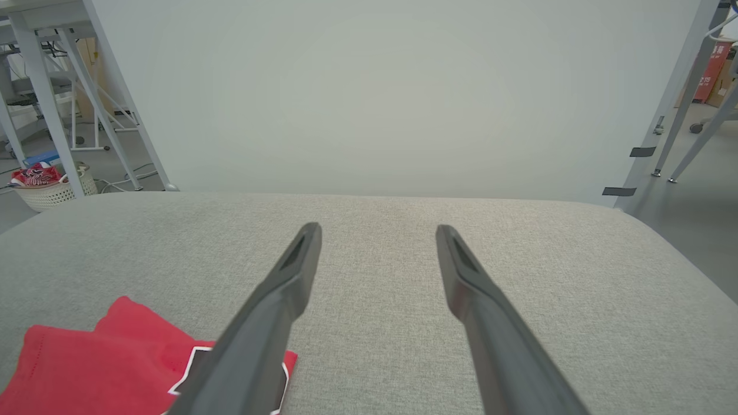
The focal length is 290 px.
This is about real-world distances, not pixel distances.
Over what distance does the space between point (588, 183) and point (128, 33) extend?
43.10 inches

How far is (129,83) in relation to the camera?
69.5cm

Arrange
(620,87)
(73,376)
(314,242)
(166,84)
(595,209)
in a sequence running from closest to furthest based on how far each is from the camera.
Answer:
(314,242) < (73,376) < (595,209) < (620,87) < (166,84)

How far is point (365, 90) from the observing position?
607 mm

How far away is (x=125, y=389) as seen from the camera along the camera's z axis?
19.6 centimetres

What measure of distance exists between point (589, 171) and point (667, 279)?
1.212 ft

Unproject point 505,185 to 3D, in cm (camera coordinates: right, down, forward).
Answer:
(31.5, -5.0, 66.6)

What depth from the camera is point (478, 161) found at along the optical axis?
64.7 cm

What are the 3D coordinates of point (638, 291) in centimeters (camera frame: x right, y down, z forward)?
(28.7, 8.9, 29.7)

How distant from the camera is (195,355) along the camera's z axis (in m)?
0.23

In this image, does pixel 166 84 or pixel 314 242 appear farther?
pixel 166 84

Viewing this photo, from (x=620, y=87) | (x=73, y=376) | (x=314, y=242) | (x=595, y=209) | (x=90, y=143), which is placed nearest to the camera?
(x=314, y=242)

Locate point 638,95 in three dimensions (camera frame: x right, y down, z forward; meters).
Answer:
(0.507, -0.211, 0.521)

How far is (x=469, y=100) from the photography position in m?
0.58

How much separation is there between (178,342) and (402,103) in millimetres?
548

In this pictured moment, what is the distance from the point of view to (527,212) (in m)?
0.43

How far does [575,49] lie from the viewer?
50.3cm

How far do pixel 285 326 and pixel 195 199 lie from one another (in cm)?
52.2

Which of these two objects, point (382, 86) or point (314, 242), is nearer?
point (314, 242)

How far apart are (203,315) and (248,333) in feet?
0.89

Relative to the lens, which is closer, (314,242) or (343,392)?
(314,242)

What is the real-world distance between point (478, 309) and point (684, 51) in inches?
28.42

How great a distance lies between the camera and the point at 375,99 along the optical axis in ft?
2.01
